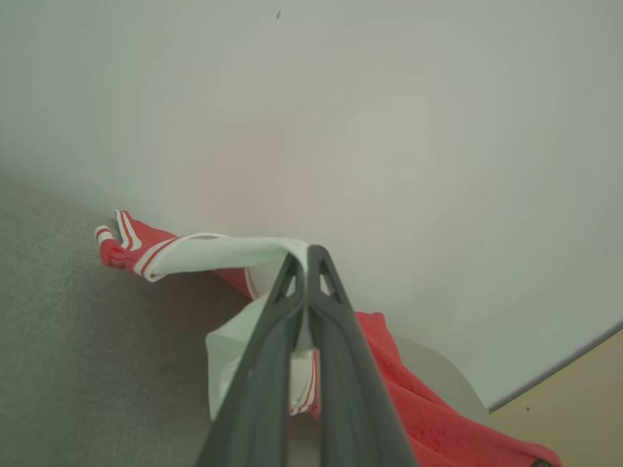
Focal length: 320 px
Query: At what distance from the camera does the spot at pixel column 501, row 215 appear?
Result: Approx. 61.3 centimeters
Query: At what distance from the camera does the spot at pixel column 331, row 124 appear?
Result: Approx. 43.4 centimeters
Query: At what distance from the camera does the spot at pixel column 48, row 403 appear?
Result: Approx. 15.7 centimeters
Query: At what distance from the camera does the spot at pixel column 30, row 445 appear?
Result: Approx. 13.8 centimeters
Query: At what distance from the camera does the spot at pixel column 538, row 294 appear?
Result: Approx. 78.6 centimeters
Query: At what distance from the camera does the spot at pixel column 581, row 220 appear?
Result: Approx. 69.0 centimeters
